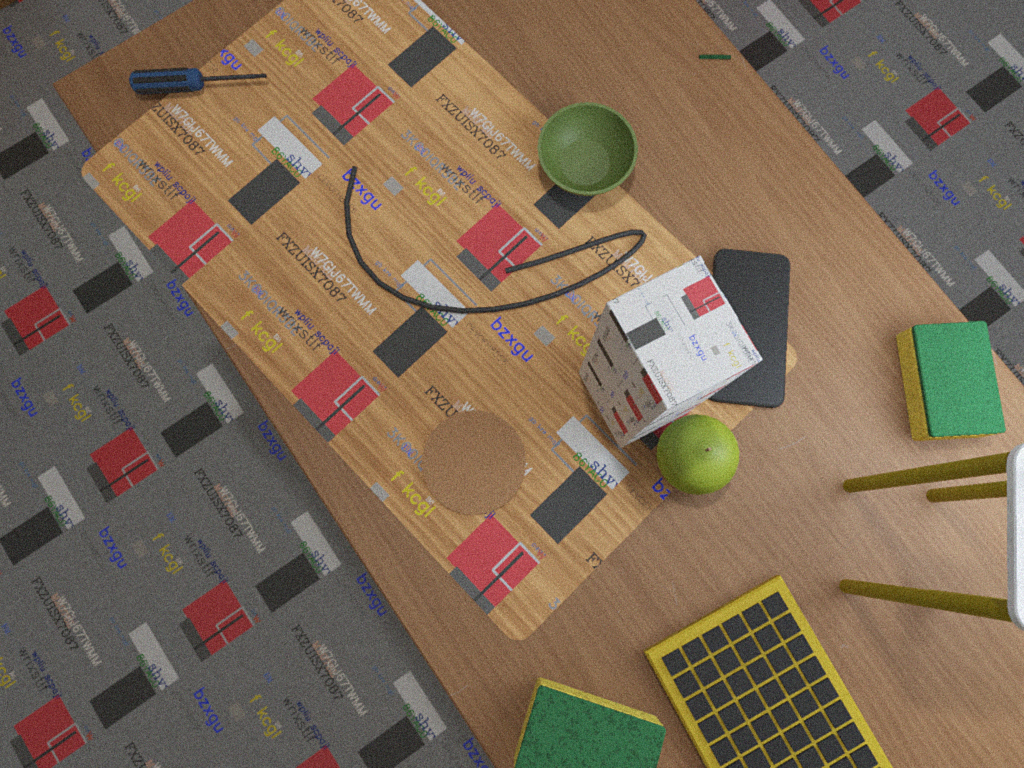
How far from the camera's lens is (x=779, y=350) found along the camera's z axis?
0.677 meters

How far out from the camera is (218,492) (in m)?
1.560

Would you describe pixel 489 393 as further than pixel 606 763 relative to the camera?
Yes

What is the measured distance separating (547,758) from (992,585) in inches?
15.77

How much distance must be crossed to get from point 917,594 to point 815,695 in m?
0.146

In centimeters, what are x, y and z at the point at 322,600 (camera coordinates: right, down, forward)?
(-37.6, 42.9, 151.9)

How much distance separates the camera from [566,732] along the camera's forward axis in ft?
1.929

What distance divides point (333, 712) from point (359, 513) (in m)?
0.994

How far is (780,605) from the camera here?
62.8cm

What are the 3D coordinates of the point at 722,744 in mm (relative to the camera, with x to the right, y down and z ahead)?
(167, 286, 607)

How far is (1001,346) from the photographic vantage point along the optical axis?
1.615 metres

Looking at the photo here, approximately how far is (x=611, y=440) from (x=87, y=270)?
4.708ft

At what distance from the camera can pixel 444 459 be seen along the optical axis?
0.664 metres

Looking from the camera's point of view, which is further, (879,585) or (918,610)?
(918,610)

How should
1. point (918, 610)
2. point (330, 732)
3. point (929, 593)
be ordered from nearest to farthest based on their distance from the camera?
1. point (929, 593)
2. point (918, 610)
3. point (330, 732)

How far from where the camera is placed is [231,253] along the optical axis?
705mm

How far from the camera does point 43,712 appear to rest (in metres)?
1.480

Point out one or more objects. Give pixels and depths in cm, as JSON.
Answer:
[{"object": "screwdriver", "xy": [176, 80], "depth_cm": 71.8}, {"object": "phone", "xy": [762, 319], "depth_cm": 68.3}]
